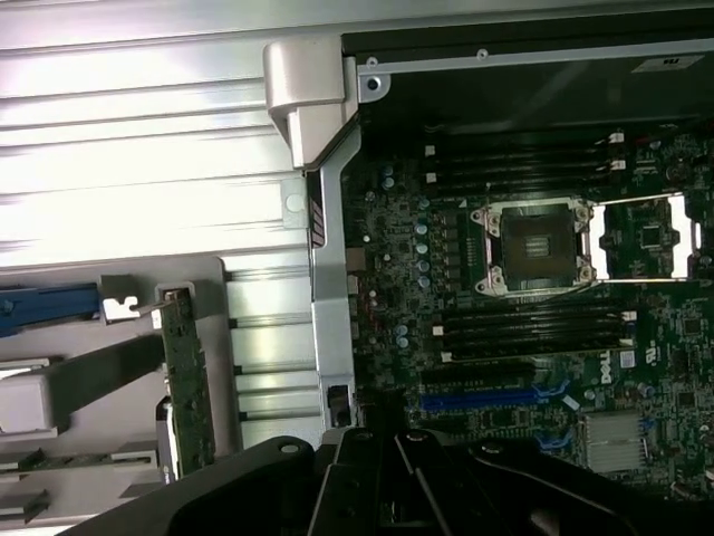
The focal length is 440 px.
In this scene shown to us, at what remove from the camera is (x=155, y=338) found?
14.36 inches

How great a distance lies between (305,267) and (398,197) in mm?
96

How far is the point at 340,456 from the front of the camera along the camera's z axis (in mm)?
98

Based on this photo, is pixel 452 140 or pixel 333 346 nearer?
pixel 333 346

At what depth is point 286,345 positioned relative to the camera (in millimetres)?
367

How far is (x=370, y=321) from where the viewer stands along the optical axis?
344 millimetres

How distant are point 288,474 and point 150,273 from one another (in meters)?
0.316

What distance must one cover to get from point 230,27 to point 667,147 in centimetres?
36.5

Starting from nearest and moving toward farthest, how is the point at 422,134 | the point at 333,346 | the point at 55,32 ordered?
the point at 333,346
the point at 422,134
the point at 55,32

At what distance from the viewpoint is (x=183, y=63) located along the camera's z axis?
0.361 metres

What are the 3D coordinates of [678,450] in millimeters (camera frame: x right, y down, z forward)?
(260, 142, 350)

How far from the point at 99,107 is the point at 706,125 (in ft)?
1.616

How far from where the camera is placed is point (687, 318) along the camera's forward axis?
34.7cm

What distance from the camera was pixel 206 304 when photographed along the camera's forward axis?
1.127ft

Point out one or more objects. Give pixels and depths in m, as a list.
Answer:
- open processor socket (532,247): 0.344 m

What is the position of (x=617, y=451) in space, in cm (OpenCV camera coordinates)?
(20.7, 14.1, 34.4)

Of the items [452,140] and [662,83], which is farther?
[452,140]

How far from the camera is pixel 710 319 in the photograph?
0.347 metres
